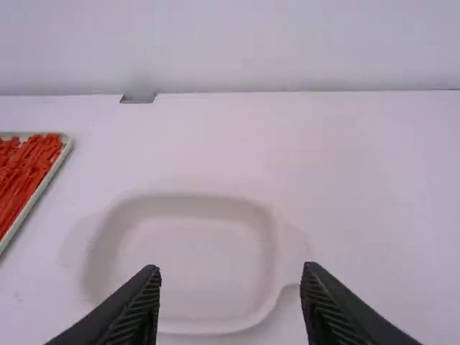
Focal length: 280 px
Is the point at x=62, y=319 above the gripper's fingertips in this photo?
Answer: No
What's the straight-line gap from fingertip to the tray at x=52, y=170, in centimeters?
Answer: 39.1 centimeters
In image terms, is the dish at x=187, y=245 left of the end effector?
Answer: Yes
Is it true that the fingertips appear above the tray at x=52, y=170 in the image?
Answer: No
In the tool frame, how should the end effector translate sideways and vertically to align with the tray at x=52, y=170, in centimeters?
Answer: 25.2 centimeters left, then 9.2 centimeters down
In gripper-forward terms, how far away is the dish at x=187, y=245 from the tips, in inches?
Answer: 6.9 inches
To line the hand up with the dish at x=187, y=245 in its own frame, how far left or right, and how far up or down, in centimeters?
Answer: 4.9 centimeters left, then 13.2 centimeters down
